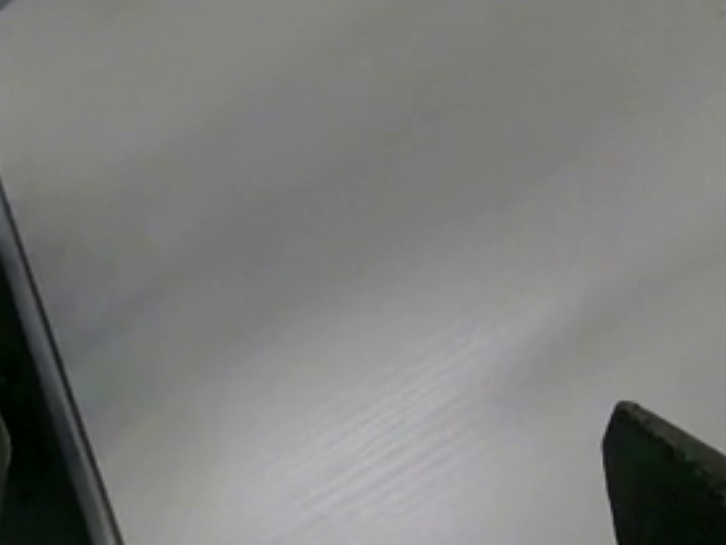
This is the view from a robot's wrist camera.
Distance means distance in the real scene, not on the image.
Operator: How far is it from the spot at pixel (226, 501) over to the spot at pixel (373, 263)?
Robot: 10.7 cm.
Operator: How far is it from the spot at pixel (205, 176) over to the spot at pixel (389, 85)?
Robot: 9.1 cm.
Operator: How far is it from the spot at pixel (520, 203) over to the spot at pixel (9, 410)?
Robot: 22.4 cm.
